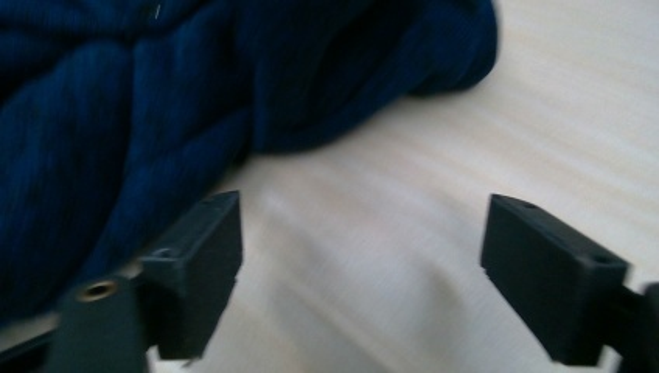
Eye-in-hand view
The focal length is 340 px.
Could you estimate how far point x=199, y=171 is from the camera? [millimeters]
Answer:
142mm
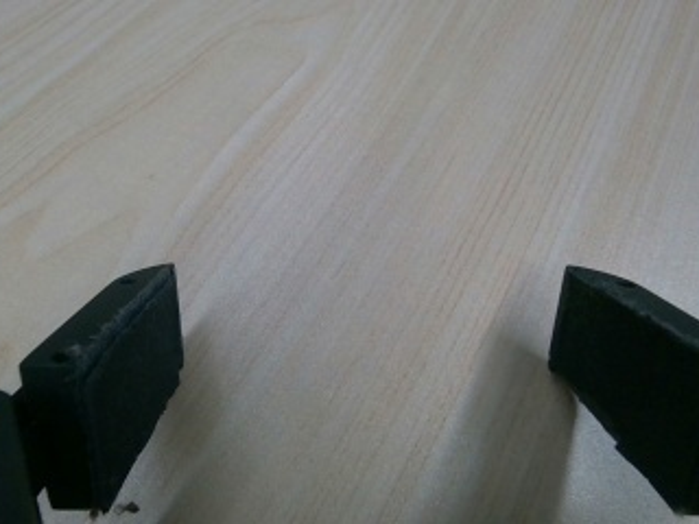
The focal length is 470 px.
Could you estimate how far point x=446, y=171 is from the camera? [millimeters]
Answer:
129mm
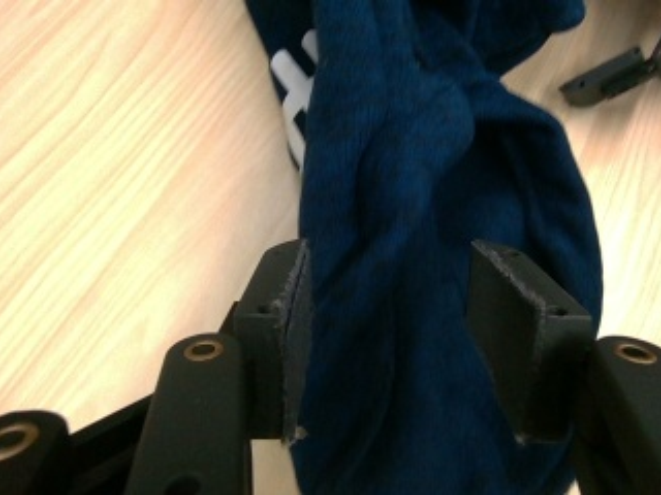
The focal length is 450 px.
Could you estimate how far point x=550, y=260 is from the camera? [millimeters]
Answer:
203mm
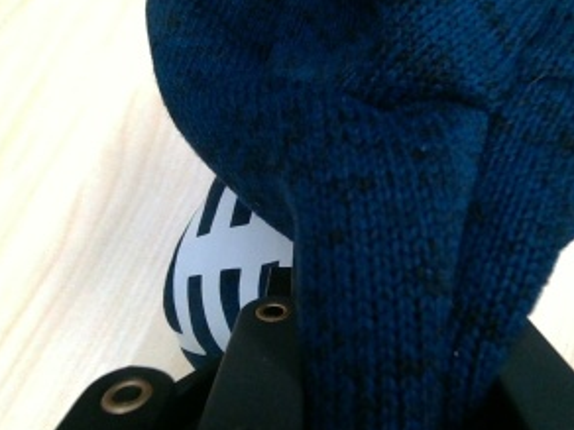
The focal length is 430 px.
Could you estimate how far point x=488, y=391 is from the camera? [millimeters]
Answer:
60mm
